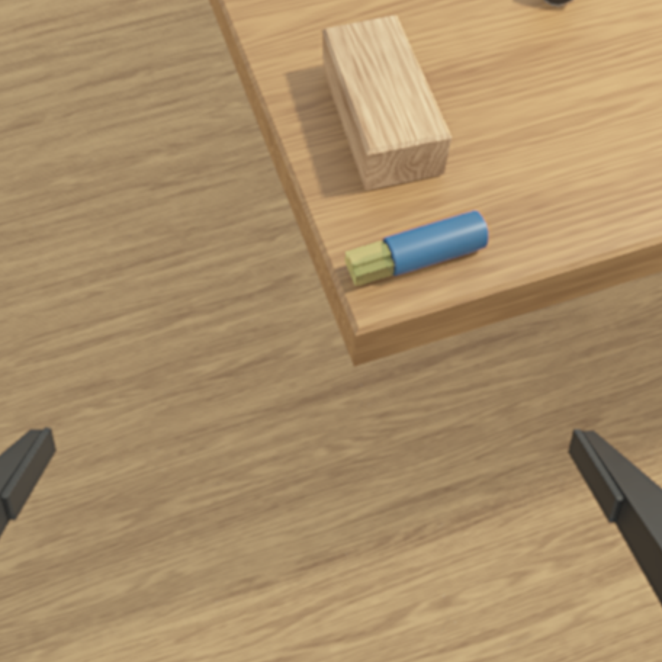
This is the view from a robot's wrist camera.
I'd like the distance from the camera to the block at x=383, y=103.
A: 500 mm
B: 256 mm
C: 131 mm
B
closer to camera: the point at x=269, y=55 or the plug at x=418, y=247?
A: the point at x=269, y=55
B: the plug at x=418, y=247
B
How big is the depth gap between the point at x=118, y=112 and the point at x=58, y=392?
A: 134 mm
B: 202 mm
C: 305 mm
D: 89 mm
C
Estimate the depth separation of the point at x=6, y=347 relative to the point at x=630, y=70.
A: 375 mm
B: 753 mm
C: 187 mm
B
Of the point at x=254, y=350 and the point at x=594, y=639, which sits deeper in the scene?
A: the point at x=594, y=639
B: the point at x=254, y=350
B
